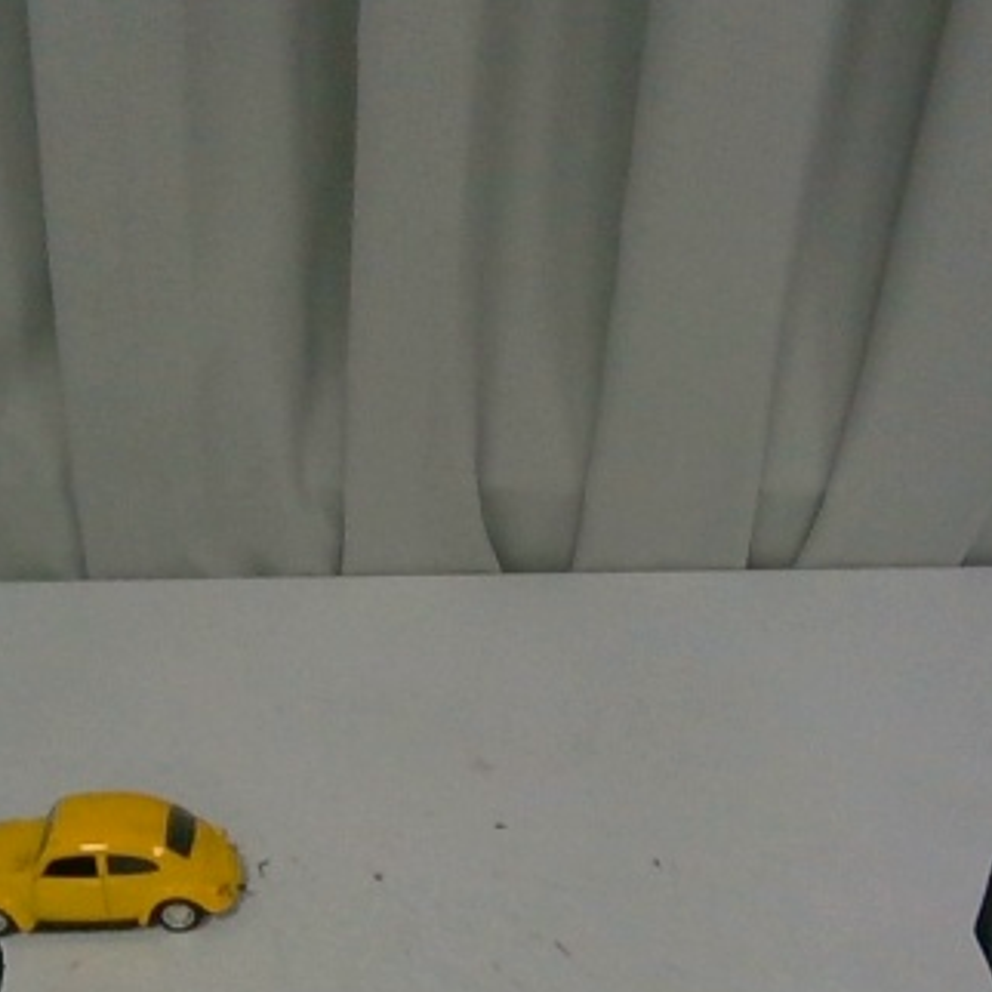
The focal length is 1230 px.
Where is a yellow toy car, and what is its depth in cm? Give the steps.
Pixel: (112, 854)
Edges: (103, 792), (105, 925)
Size in pixels = sqrt((105 - 103)**2 + (925 - 792)**2) = 133 px
True size ~ 4.8 cm
Distance = focal length * true size / size in pixels = 1230 * 4.8 / 133 = 44.4 cm
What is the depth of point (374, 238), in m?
0.56
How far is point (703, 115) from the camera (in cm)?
53.4
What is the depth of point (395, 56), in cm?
51.7
